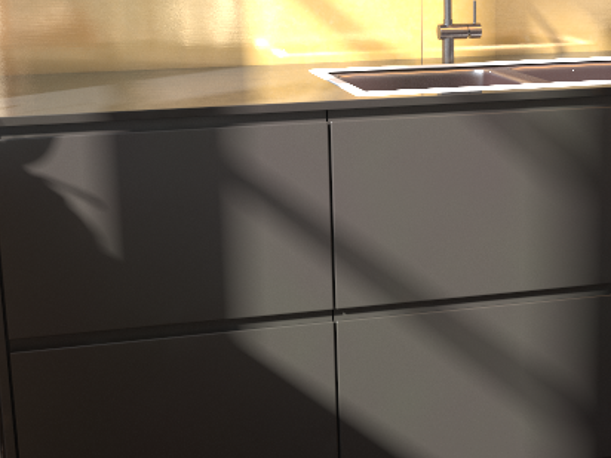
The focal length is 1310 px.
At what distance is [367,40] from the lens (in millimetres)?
3238

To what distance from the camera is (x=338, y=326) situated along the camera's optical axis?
263cm

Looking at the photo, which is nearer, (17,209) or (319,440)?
(17,209)

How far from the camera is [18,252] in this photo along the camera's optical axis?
2480 mm

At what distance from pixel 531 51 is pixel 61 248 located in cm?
142

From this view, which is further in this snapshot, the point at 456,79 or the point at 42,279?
the point at 456,79

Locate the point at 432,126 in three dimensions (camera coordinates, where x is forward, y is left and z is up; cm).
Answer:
(258, -25, 20)

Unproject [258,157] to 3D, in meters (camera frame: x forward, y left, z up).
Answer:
(2.53, 0.09, 0.14)

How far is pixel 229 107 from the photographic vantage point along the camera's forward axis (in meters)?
2.49

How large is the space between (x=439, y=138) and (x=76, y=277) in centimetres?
75

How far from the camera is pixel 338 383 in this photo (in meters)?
2.66

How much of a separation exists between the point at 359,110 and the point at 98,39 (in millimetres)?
826

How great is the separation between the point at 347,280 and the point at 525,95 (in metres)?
0.51

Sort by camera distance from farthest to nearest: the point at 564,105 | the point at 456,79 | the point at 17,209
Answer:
the point at 456,79 → the point at 564,105 → the point at 17,209

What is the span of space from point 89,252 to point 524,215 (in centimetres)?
87

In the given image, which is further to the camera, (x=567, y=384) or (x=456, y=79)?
(x=456, y=79)

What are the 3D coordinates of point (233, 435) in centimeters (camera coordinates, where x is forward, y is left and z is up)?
(264, 14, -41)

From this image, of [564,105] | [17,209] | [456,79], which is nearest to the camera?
[17,209]

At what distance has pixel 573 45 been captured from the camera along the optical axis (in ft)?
11.0

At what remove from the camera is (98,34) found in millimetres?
3114

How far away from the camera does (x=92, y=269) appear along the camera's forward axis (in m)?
2.51

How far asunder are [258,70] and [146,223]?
2.30 ft

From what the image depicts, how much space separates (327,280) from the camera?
2.61 meters
